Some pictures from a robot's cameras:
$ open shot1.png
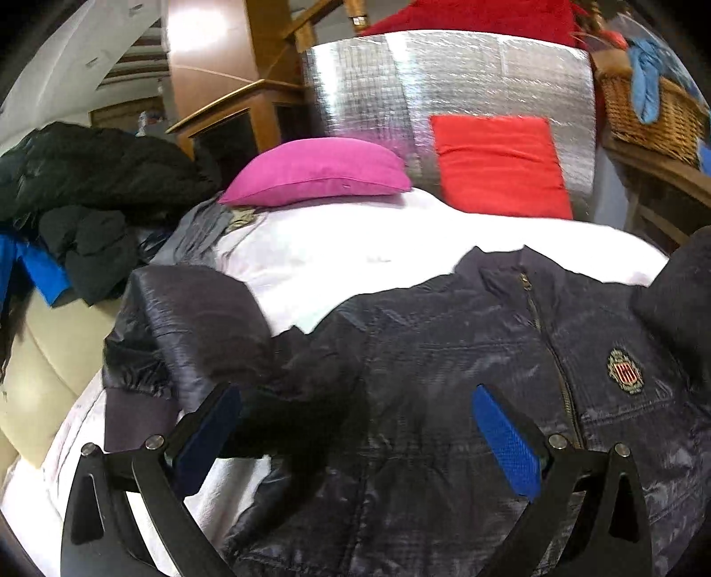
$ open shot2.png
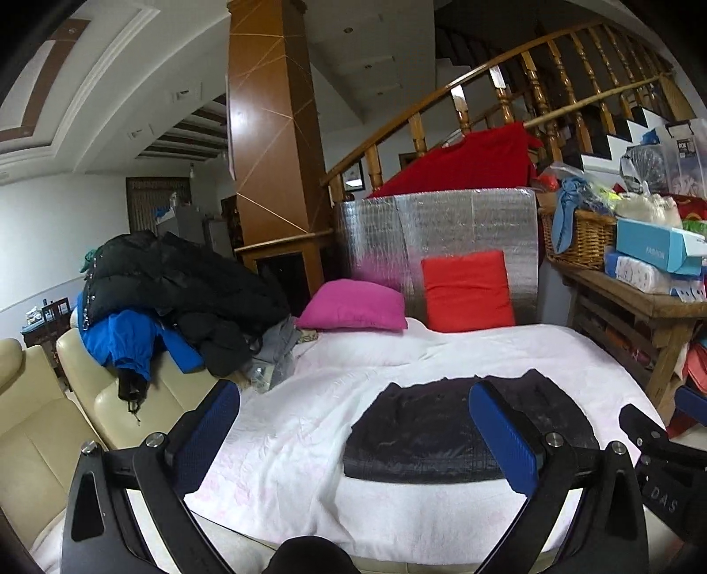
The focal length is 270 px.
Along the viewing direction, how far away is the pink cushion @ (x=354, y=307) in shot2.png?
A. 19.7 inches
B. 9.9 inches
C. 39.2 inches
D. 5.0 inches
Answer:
C
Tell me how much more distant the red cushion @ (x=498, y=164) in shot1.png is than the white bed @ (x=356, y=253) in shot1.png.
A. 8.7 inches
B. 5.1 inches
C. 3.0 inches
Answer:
B
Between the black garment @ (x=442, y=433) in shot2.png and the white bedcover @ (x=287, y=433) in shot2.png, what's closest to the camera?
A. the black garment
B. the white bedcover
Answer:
A
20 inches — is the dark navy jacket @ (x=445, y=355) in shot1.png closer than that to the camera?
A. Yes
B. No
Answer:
A
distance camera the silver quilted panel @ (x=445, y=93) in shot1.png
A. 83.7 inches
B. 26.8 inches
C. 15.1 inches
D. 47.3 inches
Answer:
B
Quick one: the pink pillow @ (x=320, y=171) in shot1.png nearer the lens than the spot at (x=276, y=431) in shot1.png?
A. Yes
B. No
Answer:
B
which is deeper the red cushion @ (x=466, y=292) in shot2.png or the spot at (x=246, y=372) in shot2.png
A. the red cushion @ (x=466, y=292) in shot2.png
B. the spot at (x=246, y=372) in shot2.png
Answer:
A
